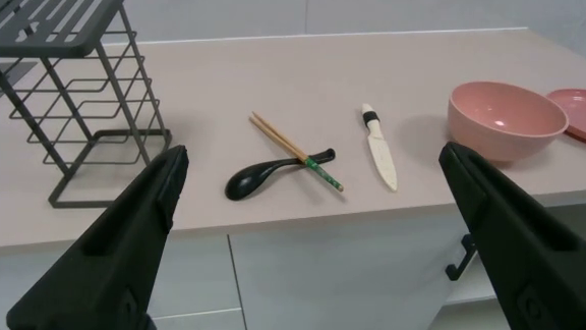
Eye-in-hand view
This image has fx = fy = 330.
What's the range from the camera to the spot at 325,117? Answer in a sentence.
The distance from the camera to the spot at 325,117 is 55.7 centimetres.
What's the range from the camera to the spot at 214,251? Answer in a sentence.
The distance from the camera to the spot at 214,251 is 42.3 centimetres.
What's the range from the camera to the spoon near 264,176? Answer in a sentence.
The distance from the camera to the spoon near 264,176 is 41.7 centimetres.
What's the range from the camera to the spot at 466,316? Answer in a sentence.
The distance from the camera to the spot at 466,316 is 92.0 centimetres.
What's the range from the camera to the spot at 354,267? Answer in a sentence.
The distance from the camera to the spot at 354,267 is 49.9 centimetres.
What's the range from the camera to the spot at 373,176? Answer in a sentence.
The distance from the camera to the spot at 373,176 is 44.5 centimetres.
